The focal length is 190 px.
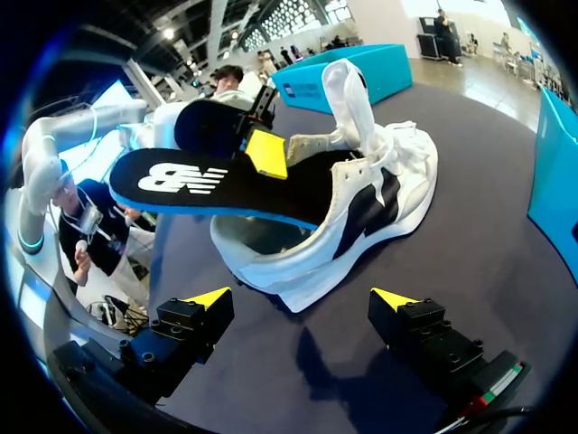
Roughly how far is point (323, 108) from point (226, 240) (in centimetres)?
44.4

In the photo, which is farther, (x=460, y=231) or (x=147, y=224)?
(x=147, y=224)

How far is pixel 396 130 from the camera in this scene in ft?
0.526

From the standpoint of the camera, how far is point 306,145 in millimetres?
167

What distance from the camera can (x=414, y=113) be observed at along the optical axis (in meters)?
0.312

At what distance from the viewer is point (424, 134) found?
0.188 meters

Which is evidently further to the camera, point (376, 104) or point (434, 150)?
point (376, 104)

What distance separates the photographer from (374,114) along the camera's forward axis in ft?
1.187

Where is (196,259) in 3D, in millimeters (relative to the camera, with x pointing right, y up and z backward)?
(-203, -72, -320)

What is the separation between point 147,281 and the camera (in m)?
1.807

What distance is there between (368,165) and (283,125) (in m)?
0.451

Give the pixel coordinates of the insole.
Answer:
(208, 185)

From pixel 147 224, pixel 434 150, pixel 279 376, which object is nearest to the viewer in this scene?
pixel 279 376

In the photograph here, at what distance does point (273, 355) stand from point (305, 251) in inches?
5.30

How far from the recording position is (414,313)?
65 millimetres

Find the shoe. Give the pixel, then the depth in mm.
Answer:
(361, 208), 152 mm

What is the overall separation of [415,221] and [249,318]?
0.749ft

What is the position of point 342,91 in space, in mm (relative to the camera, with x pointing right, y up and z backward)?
(37, 119, -141)

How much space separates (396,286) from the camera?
0.167 metres
